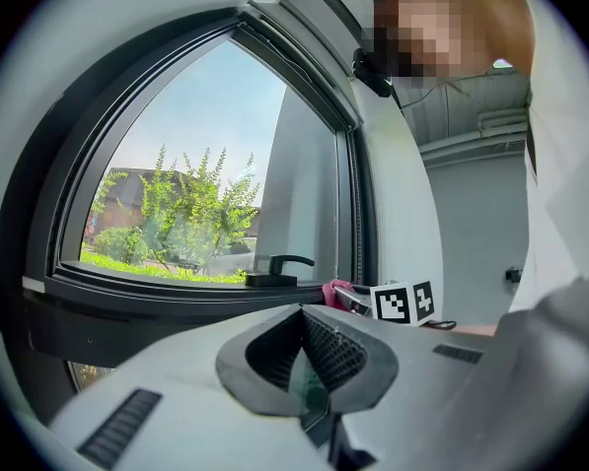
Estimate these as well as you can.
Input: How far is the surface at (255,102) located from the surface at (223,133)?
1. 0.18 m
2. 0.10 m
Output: 1.
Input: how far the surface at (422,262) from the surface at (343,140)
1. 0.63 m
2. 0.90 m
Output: 1.
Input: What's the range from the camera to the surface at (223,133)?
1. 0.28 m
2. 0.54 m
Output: 1.
